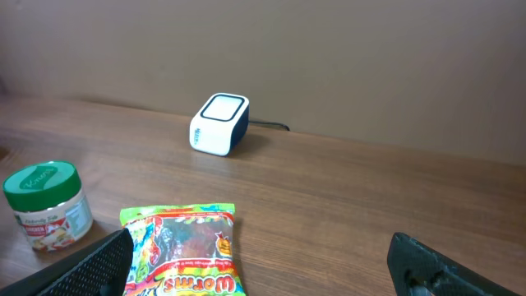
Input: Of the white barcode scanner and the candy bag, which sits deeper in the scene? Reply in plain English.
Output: Measured from the camera, the farther of the white barcode scanner and the candy bag is the white barcode scanner.
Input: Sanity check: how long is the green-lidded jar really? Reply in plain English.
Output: The object referred to as the green-lidded jar is roughly 98 mm long.
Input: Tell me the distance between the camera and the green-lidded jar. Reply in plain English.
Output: From where the picture was taken, the green-lidded jar is about 270 mm away.
